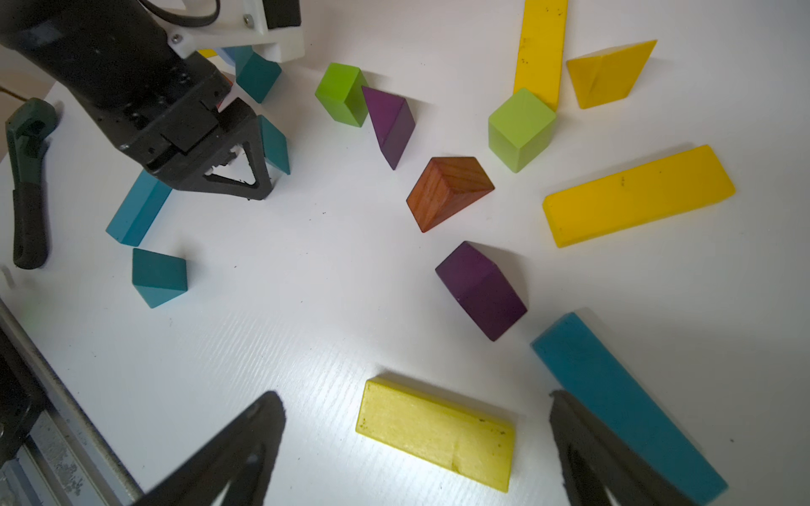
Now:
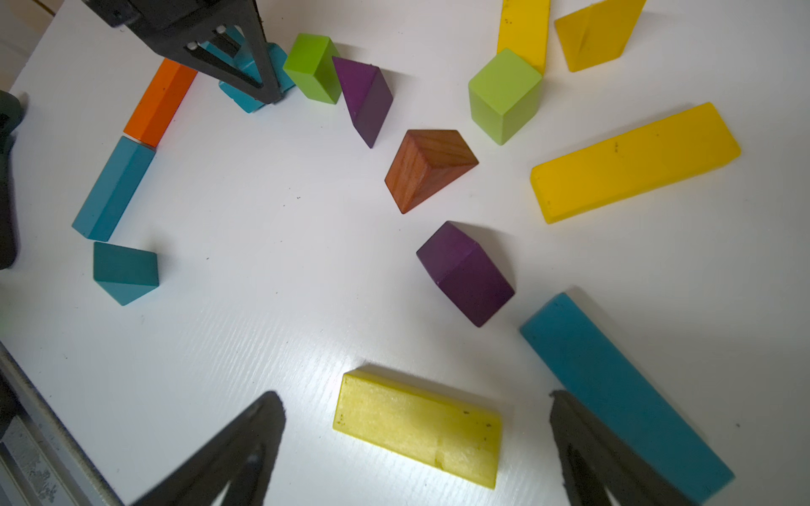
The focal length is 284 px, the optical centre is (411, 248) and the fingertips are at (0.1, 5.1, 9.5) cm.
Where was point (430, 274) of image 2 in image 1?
[450, 290]
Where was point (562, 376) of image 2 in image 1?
[571, 389]
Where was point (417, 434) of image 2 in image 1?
[436, 439]
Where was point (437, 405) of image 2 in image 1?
[454, 413]
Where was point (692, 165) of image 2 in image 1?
[692, 200]
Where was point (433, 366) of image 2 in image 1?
[450, 376]
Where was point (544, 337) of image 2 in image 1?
[554, 353]
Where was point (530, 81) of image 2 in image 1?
[545, 119]
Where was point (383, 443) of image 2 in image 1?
[403, 447]
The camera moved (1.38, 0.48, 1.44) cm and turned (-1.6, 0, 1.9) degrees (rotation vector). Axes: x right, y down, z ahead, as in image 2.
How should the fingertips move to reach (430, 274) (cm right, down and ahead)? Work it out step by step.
Same point in image 1: (450, 290)
Lens distortion: small
Without the rotation = (450, 290) rotated by (1.6, 0, -1.9) degrees = (451, 281)
Disparity in x = 451 - 430 = 21 px
Pixels from centre = 451 - 411 = 40 px
Depth = (focal length · move right - pixels from centre · move ahead) / disparity = (284 · 1.38 - 40 · 1.44) / 21 = (391.92 - 57.6) / 21 = 334.32 / 21 = 15.9 cm
Right of the camera = (x - centre x) · depth / focal length = (430 - 411) · 15.9 / 284 = 1.1 cm
Down from the camera = (y - centre y) · depth / focal length = (274 - 248) · 15.9 / 284 = 1.5 cm
From the fingertips = (right, down, depth) - fingertips = (1.1, 1.5, 15.9) - (0.1, 5.1, 9.5) = (1.0, -3.6, 6.4) cm
Between the fingers? no
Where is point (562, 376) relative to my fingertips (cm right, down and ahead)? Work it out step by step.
Same point in image 1: (571, 389)
Lens distortion: small
Without the rotation = (571, 389) rotated by (1.6, 0, -1.9) degrees = (573, 374)
Disparity in x = 573 - 562 = 11 px
Pixels from centre = 573 - 411 = 162 px
Depth = (focal length · move right - pixels from centre · move ahead) / disparity = (284 · 1.38 - 162 · 1.44) / 11 = (391.92 - 233.28) / 11 = 158.64 / 11 = 14.4 cm
Right of the camera ≈ 7.6 cm
Down from the camera ≈ 6.1 cm
From the fingertips = (right, down, depth) - fingertips = (7.6, 6.1, 14.4) - (0.1, 5.1, 9.5) = (7.5, 1.0, 4.9) cm
Between the fingers? no
